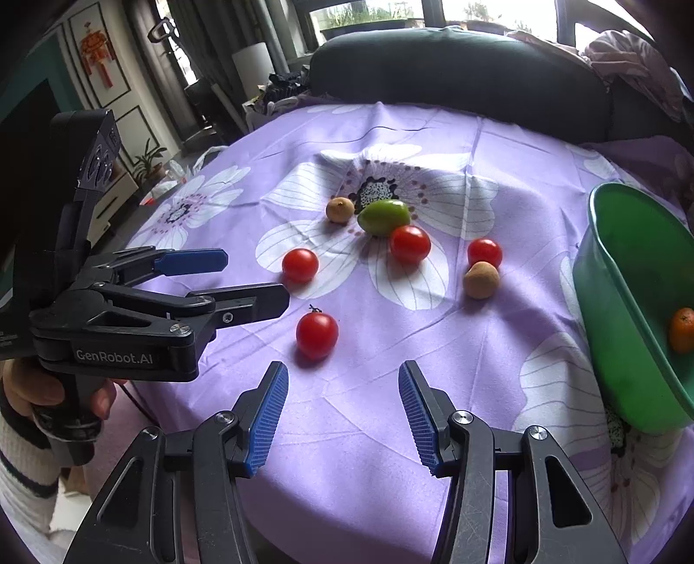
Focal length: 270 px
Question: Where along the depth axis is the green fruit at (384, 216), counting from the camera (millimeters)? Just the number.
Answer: 214

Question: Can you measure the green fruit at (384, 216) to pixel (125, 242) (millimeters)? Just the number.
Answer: 1798

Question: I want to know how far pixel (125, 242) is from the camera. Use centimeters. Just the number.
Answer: 125.5

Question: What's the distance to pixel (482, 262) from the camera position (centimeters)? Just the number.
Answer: 17.0

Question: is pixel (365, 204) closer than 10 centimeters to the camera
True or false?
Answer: false

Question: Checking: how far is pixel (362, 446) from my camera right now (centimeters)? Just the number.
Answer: 12.1

